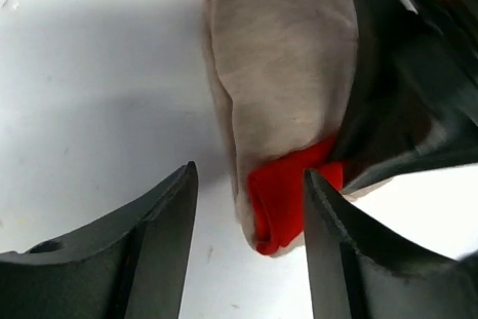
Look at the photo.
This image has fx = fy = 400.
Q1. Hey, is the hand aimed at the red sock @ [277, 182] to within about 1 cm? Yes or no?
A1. no

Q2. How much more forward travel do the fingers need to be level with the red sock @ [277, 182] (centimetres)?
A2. 1.6

